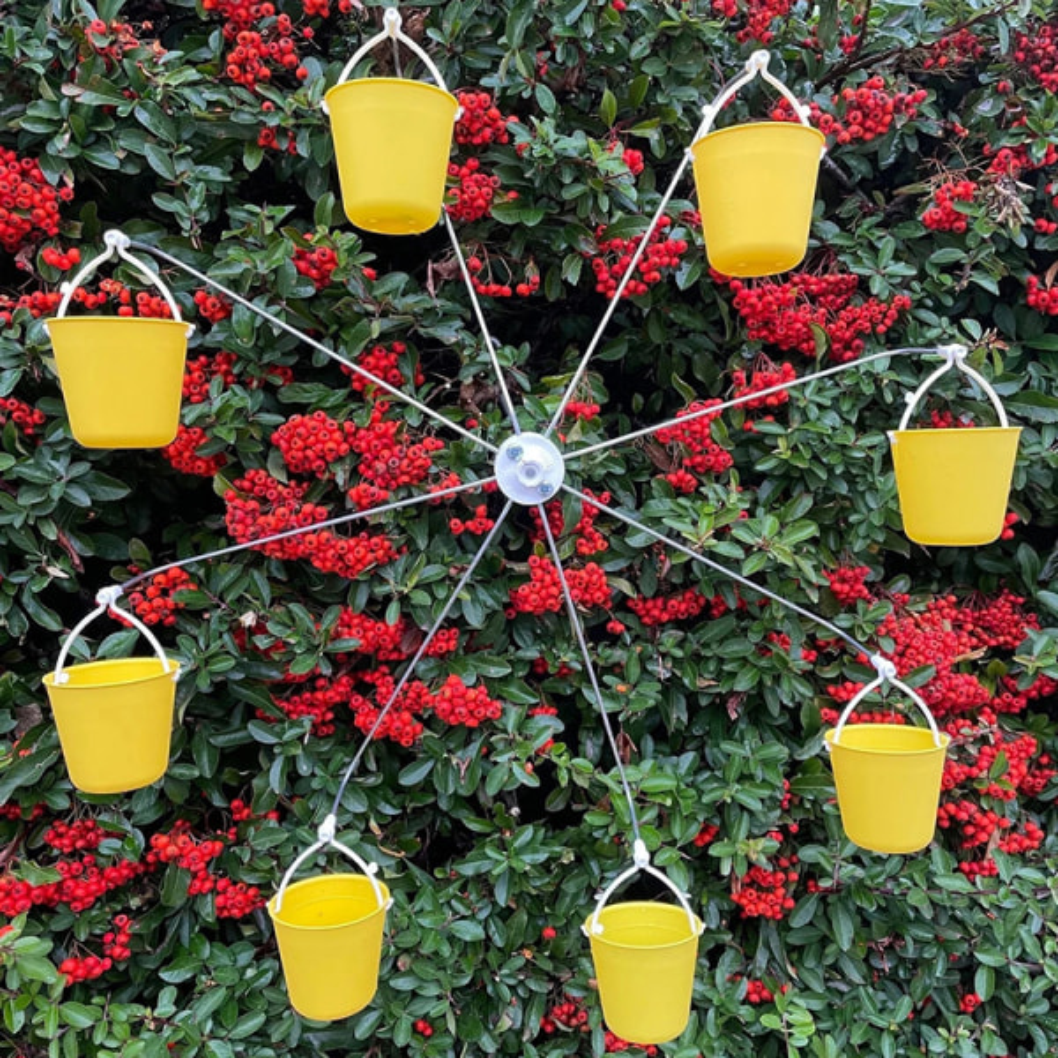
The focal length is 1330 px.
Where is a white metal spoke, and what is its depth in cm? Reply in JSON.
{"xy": [743, 399], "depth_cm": 70.9}
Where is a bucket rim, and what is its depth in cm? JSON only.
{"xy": [113, 320], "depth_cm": 65.8}
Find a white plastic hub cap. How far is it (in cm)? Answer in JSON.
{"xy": [529, 468], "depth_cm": 70.1}
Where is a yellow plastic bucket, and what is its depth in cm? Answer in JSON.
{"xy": [392, 152], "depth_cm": 66.3}
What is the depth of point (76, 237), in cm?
86.3
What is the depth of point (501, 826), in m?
0.89
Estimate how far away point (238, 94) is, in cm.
85.8
